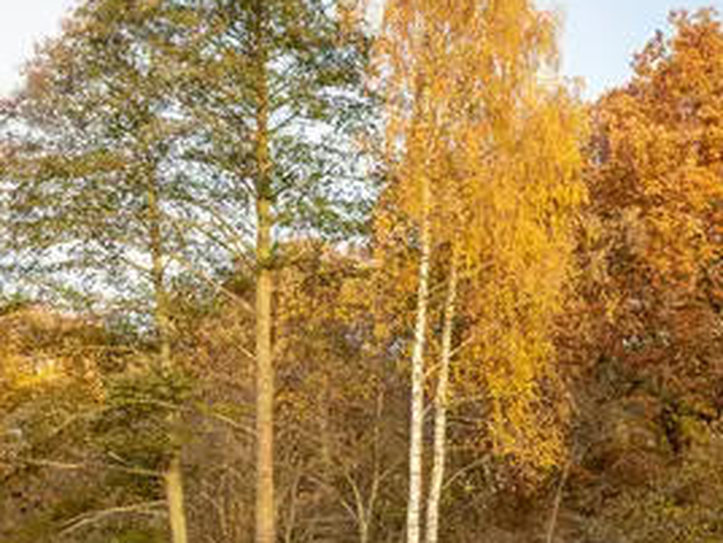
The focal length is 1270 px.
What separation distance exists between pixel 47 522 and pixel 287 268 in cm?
582

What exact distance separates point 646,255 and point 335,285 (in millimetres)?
6587

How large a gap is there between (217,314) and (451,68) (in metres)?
5.59

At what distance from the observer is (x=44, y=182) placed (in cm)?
1984

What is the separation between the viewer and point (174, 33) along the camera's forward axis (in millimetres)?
19434

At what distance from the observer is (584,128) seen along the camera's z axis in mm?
18471

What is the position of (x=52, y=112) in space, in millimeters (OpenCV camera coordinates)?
(-4745, -2437, 20303)

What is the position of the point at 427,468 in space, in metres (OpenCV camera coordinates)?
(1.23, 3.68, 23.55)

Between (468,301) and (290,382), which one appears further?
(290,382)

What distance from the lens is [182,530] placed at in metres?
20.9

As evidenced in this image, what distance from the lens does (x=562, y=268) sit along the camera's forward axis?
1784 centimetres

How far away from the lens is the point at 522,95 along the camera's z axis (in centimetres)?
1853

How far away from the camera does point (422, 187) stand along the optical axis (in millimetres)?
17905

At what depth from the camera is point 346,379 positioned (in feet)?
75.8

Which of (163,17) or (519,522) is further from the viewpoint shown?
(519,522)

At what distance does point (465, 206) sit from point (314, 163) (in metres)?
2.47

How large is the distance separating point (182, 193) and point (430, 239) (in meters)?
4.10

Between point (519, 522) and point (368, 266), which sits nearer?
point (368, 266)

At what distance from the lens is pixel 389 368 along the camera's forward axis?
21872mm

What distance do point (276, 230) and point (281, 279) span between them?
2.61 feet

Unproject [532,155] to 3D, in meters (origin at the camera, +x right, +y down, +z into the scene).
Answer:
(2.44, -1.65, 18.08)
